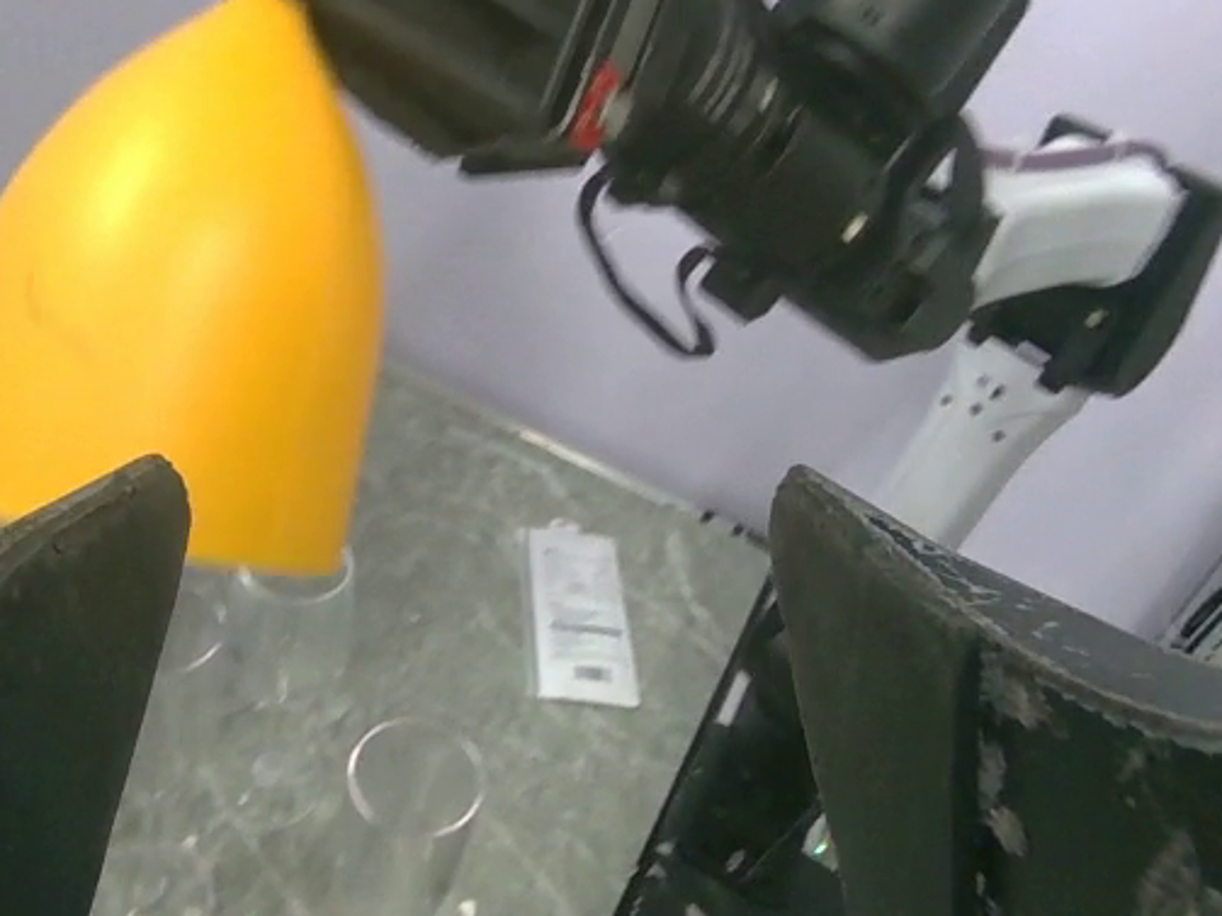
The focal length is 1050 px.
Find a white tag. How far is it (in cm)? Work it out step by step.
Pixel: (574, 560)
Endpoints: (532, 618), (624, 613)
Apparent span = sqrt((624 - 532)^2 + (618 - 613)^2) = 92 px
True span: about 7.2 cm
Depth = focal length * true span / apparent span = 1050 * 7.2 / 92 = 82.2 cm
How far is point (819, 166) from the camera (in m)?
0.305
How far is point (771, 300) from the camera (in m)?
0.348
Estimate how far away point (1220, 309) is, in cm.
73.7
